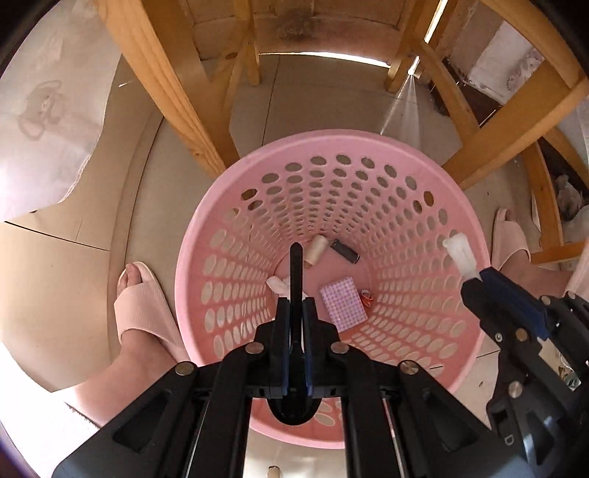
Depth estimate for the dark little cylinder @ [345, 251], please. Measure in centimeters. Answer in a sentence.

The dark little cylinder @ [345, 251] lies at roughly 34.9 cm from the camera.

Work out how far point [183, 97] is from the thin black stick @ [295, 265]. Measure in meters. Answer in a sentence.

Going straight from point [183, 97] to the thin black stick @ [295, 265] covers 0.139 m.

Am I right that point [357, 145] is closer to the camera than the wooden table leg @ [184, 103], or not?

no

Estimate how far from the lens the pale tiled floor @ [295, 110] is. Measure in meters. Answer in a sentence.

The pale tiled floor @ [295, 110] appears at a camera distance of 0.412 m.

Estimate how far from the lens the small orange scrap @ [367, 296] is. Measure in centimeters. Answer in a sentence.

In this image, the depth of the small orange scrap @ [367, 296] is roughly 33.7 cm.

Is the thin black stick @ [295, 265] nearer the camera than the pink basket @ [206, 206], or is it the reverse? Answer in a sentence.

Checking the thin black stick @ [295, 265] against the pink basket @ [206, 206], the one with less depth is the thin black stick.

